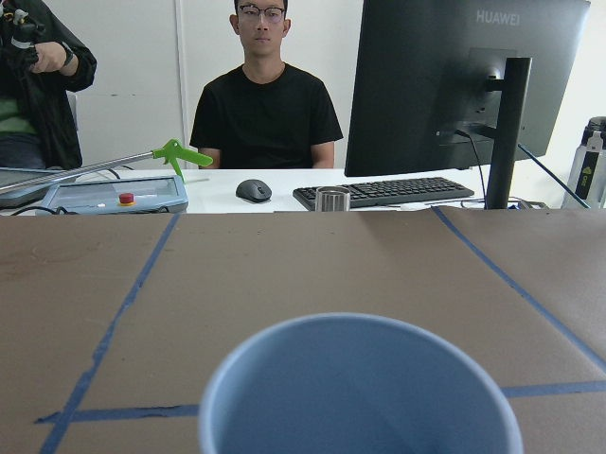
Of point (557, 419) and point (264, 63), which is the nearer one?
point (557, 419)

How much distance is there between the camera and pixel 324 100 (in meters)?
1.539

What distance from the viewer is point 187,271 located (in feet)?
1.593

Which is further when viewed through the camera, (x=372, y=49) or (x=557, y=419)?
(x=372, y=49)

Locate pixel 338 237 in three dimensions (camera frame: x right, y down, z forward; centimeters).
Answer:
(4.6, 1.7, 58.4)

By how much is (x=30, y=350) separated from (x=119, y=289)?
10.5 centimetres

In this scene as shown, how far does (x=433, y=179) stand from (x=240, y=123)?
0.690 m

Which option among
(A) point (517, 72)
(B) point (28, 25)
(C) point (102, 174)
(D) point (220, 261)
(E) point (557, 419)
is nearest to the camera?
(E) point (557, 419)

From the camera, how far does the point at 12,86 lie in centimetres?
145.8

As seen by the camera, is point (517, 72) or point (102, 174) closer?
point (517, 72)

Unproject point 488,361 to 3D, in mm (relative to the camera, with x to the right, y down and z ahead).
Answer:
(147, 109, 349)

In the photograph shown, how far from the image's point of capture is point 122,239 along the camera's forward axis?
22.21 inches

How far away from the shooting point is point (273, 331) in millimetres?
193

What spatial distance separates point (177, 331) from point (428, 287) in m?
0.257

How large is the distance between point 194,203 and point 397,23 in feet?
1.950

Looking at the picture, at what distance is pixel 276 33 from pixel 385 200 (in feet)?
2.501

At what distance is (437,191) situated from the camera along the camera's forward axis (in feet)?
3.589

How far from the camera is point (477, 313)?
0.415 m

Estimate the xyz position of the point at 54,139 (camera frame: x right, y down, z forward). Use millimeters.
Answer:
(-886, -306, 1552)

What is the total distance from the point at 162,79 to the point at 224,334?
2298 mm

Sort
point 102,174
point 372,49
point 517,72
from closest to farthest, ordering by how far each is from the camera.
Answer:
point 372,49, point 517,72, point 102,174

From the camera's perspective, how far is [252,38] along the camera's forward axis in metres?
1.445

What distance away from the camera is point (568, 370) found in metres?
0.341
